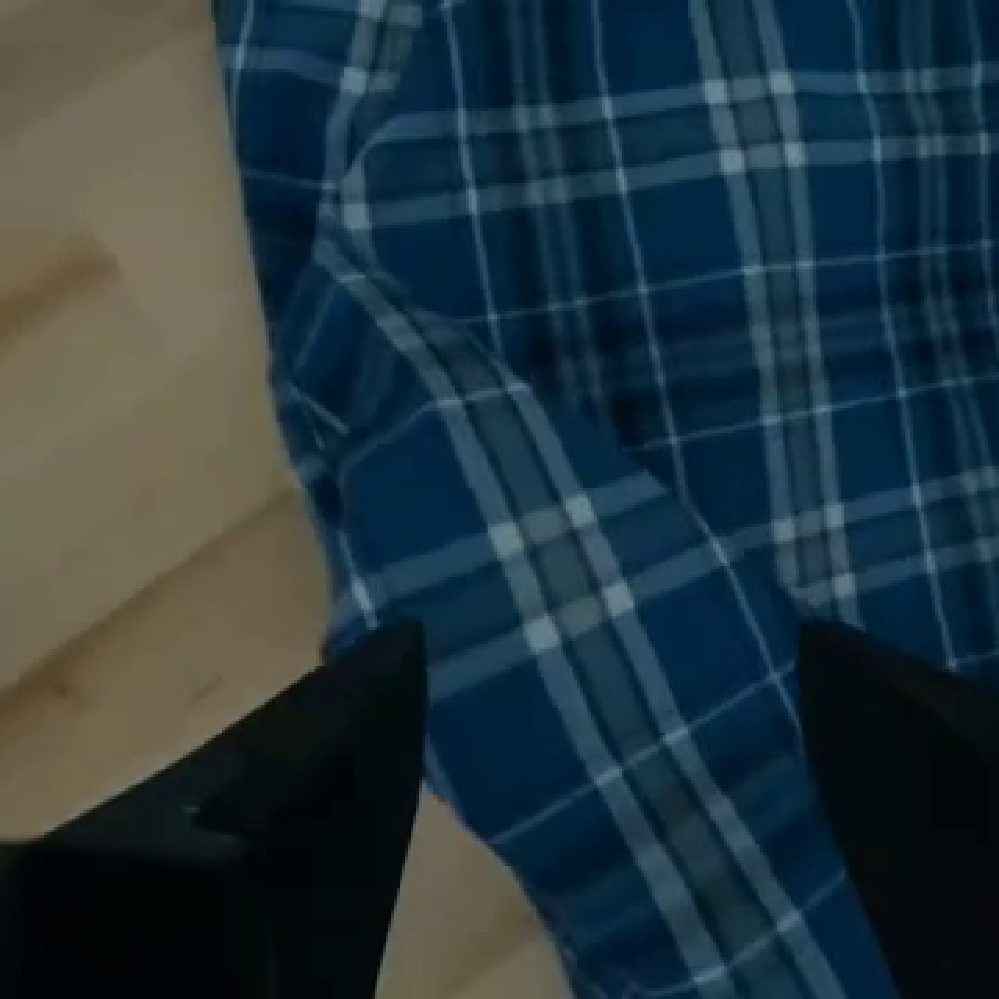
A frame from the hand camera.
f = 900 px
- Along the gripper's pointing direction, would the plaid cloth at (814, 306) lie beyond a 25 centimeters advance?
a: Yes
b: No
- b
- need the TCP aimed at the plaid cloth, camera frame up or down?
a: up
b: down
- a
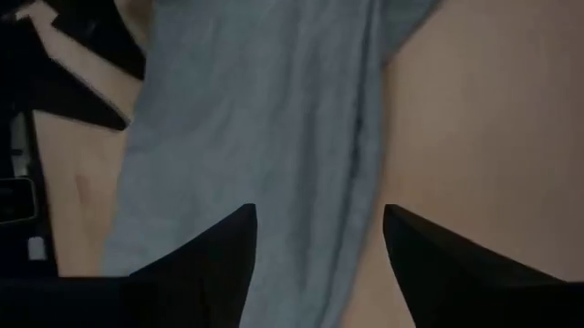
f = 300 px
- Along the gripper's pointing direction, would the grey cloth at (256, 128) lie beyond a 7 centimeters advance?
a: Yes
b: No
- a
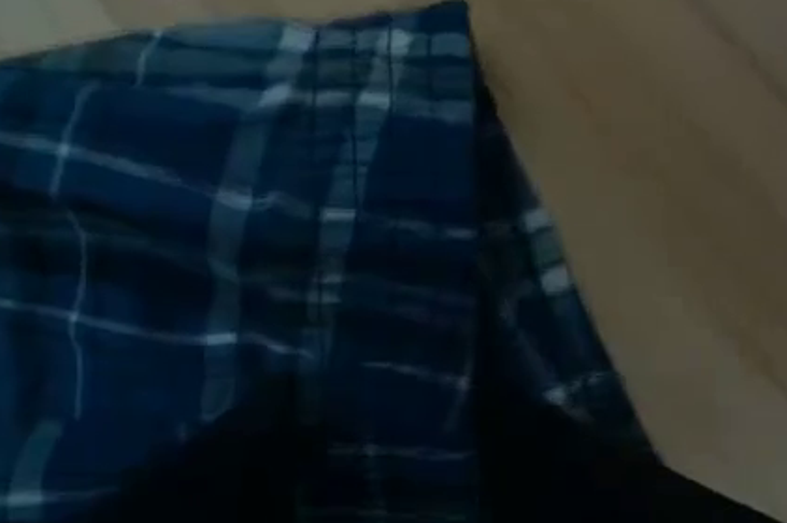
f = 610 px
- Along the gripper's pointing direction, would the plaid cloth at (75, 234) lie beyond a 1 centimeter advance?
a: No
b: Yes
- b
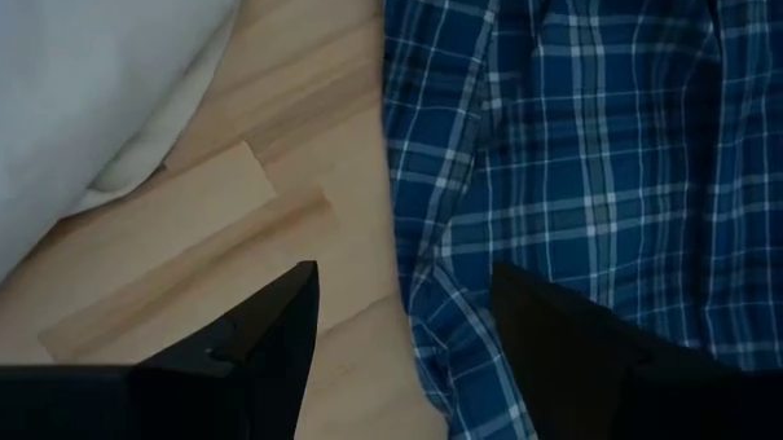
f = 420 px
- Along the gripper's pointing direction, would the plaid cloth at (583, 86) lie beyond a 40 centimeters advance?
a: No
b: Yes
- a
